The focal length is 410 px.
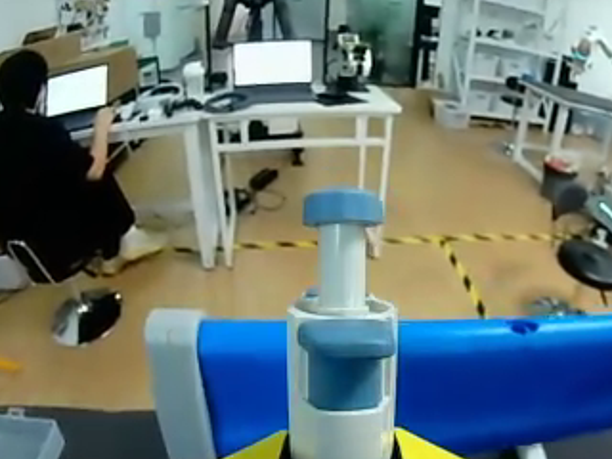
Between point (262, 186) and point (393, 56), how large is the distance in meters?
3.81

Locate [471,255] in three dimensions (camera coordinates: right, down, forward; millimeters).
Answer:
(860, 122, 1996)

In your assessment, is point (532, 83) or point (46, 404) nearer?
point (46, 404)

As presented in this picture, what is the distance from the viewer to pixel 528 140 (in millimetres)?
3745

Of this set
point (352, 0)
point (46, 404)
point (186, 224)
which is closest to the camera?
point (46, 404)

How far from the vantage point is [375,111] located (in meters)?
1.54

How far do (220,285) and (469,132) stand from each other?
10.234 ft

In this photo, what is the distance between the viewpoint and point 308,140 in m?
1.65

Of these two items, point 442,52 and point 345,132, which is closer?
point 345,132

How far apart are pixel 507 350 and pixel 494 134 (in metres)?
4.25

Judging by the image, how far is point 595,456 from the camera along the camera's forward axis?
31.4 centimetres

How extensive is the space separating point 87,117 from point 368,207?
1.90 meters

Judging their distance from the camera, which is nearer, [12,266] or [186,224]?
[12,266]

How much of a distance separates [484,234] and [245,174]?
1.65 metres

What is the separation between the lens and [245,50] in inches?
67.52

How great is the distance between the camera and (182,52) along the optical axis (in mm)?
5049

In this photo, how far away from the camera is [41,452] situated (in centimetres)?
29.8

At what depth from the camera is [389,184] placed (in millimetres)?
2688

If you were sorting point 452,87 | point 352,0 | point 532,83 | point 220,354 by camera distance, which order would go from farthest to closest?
point 352,0, point 452,87, point 532,83, point 220,354

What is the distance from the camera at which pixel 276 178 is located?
2.78 meters

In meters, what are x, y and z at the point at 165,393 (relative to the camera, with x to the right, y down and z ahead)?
(-0.057, 0.063, 0.144)

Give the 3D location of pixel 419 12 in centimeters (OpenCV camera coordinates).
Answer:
(150.3, -309.3, 496.1)

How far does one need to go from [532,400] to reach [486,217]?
2414mm
